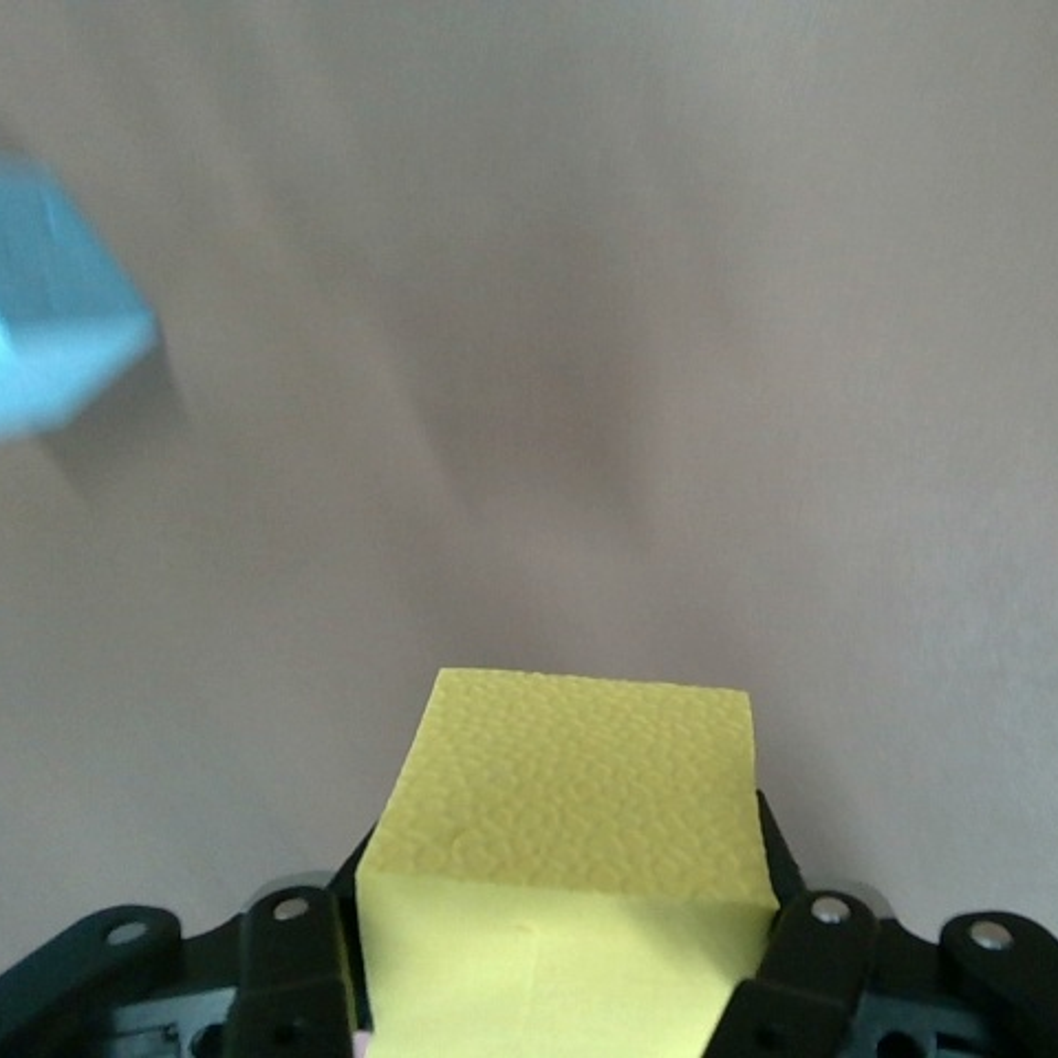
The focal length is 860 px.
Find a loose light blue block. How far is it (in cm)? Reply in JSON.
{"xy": [12, 309], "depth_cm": 25.1}
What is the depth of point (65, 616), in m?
0.347
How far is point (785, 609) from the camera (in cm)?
29.5
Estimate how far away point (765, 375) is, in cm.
27.0
